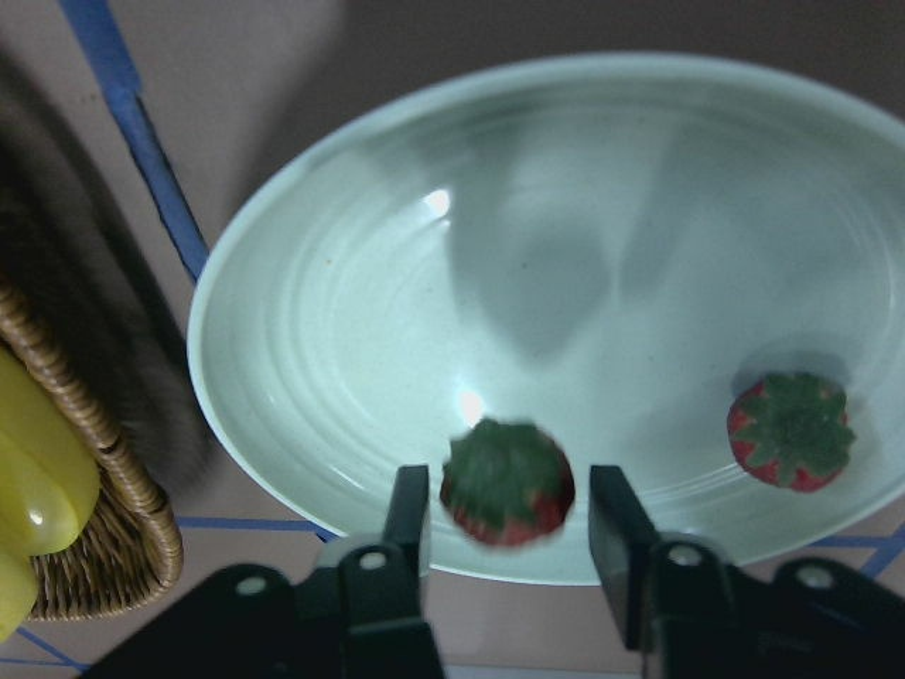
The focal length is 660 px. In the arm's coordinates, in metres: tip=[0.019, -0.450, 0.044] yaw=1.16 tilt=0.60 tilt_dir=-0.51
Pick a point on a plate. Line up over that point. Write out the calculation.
Plate: pixel (580, 246)
Where the gripper would land: (511, 498)
Error right in the picture ≈ 0.014 m
Error up in the picture ≈ 0.045 m
Picture right, in the arm's axes = (cos(yaw), sin(yaw)) = (cos(1.16), sin(1.16)) = (0.399, 0.917)
Picture up, in the arm's axes = (-sin(yaw), cos(yaw)) = (-0.917, 0.399)
Move = error right · picture right + error up · picture up = 0.014 · (0.399, 0.917) + 0.045 · (-0.917, 0.399) = (-0.036, 0.031) m
New position = tip + move = (0.019, -0.450) + (-0.036, 0.031) = (-0.017, -0.419) m
Length of the move = √((-0.036)² + 0.031²) = 0.048 m
Lined up already (within 0.02 m)? 0.048 ≥ 0.02, so no
